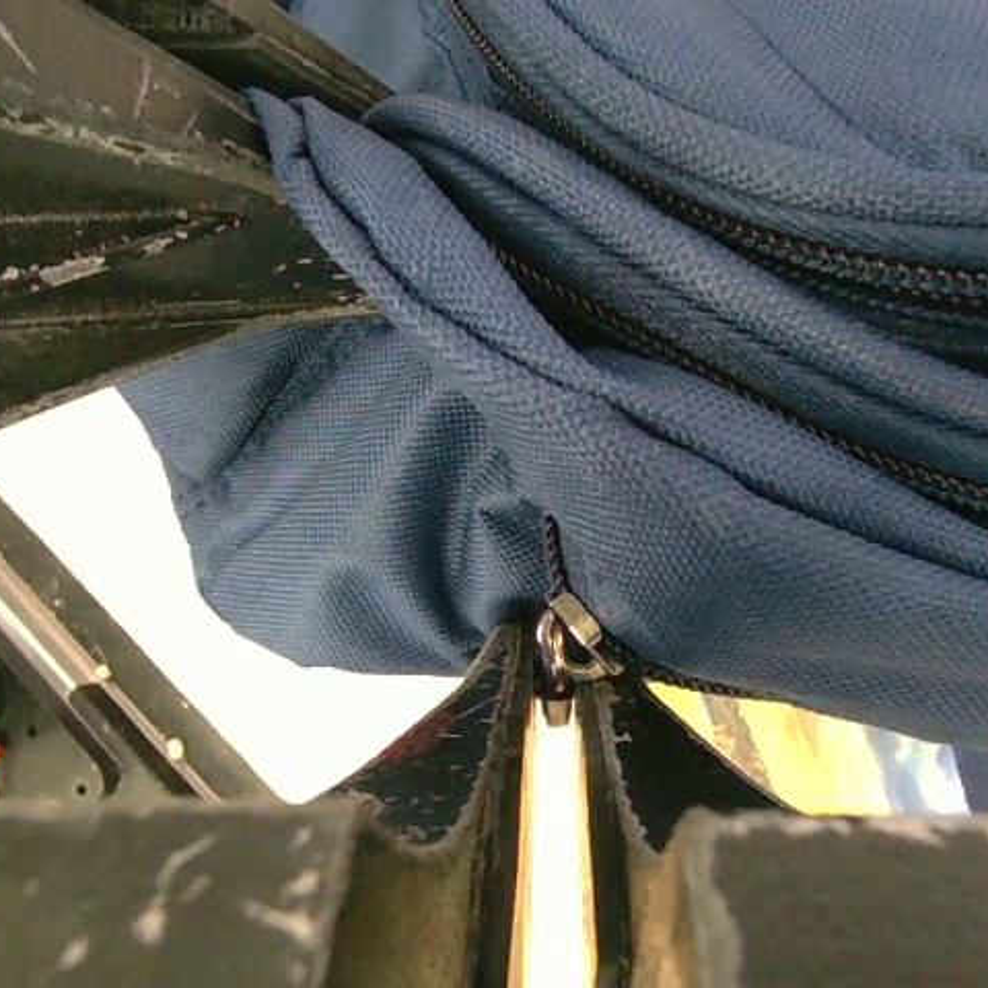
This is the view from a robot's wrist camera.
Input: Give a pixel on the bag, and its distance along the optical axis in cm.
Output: (945, 412), 11 centimetres
